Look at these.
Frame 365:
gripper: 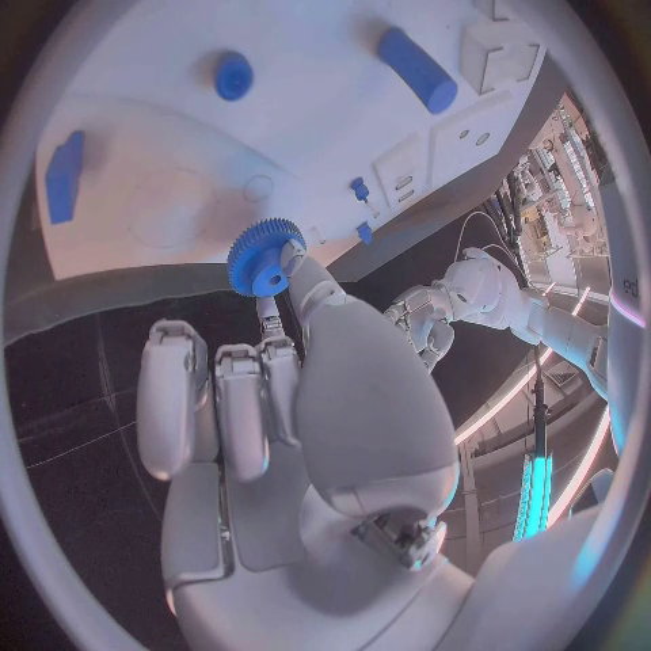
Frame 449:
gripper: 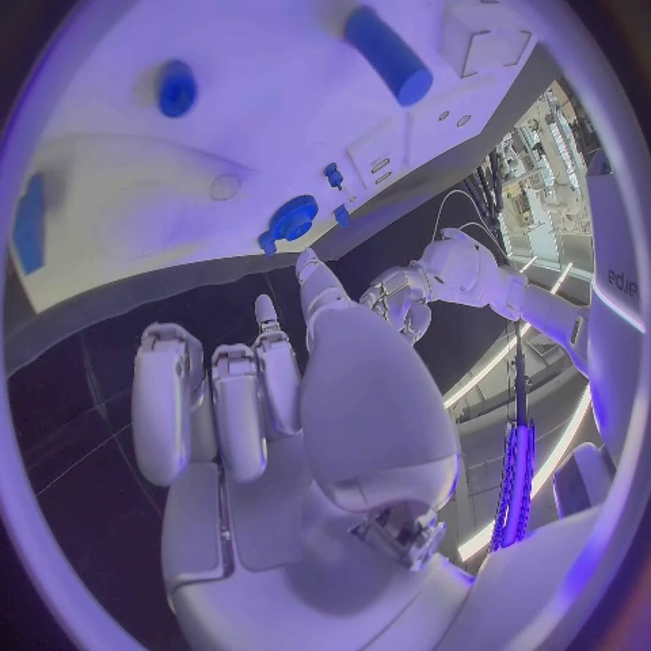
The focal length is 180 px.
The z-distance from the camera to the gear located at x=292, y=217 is 18.6 cm.
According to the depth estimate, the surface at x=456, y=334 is 109.1 cm from the camera.
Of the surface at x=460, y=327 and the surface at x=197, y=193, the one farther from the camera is the surface at x=460, y=327.
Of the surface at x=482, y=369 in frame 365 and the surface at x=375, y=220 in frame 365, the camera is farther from the surface at x=482, y=369 in frame 365.
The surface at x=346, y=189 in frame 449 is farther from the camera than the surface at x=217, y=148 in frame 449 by 13.5 cm.
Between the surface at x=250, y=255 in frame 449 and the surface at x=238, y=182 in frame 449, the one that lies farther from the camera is the surface at x=250, y=255 in frame 449.
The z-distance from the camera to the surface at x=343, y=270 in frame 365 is 50.5 cm.
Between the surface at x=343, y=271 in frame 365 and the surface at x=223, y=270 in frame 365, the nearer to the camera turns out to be the surface at x=223, y=270 in frame 365.
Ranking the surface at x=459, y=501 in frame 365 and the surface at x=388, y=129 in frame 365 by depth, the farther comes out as the surface at x=459, y=501 in frame 365.
